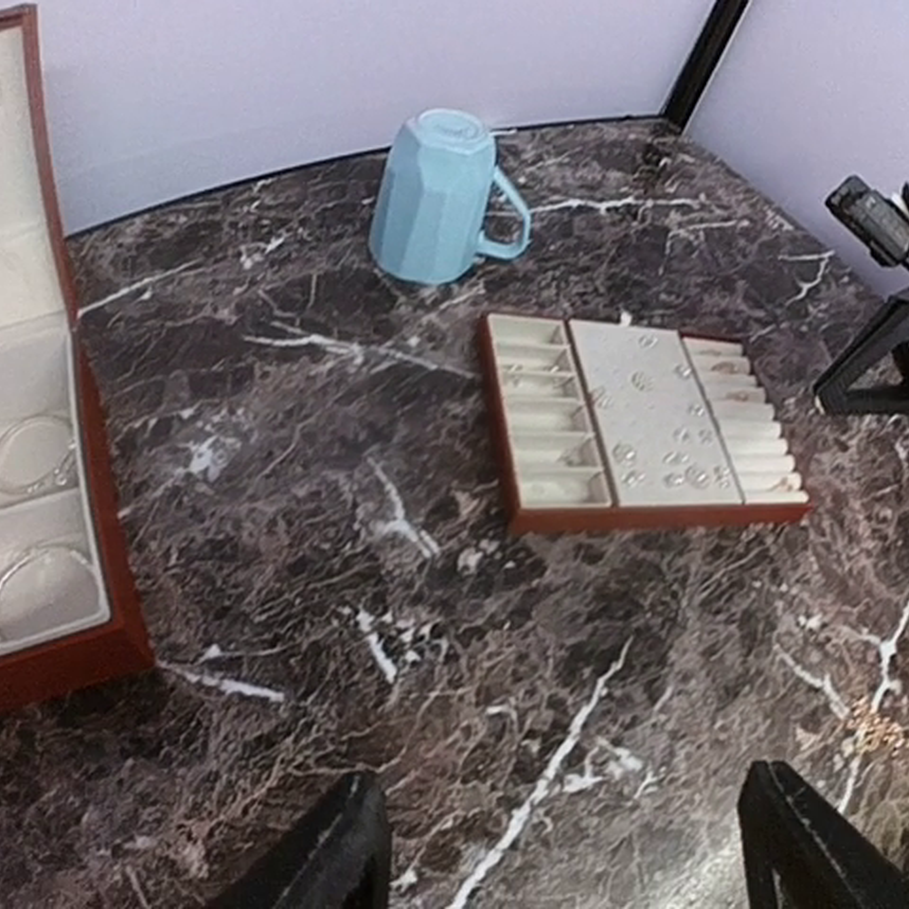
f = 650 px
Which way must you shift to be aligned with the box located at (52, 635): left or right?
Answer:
Compared with the jaws, the box located at (52, 635) is off to the left.
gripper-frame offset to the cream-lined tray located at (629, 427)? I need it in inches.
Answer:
The fingertips will meet the cream-lined tray located at (629, 427) after a gripper-frame move of 1.7 inches right, 2.4 inches down and 12.4 inches forward.
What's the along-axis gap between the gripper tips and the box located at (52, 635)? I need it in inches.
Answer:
The approach depth from the fingertips to the box located at (52, 635) is about 3.5 inches.
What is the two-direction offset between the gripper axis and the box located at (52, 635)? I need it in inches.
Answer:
To line the gripper up with the box located at (52, 635) in its own frame, it should move 7.9 inches left and 2.3 inches down.
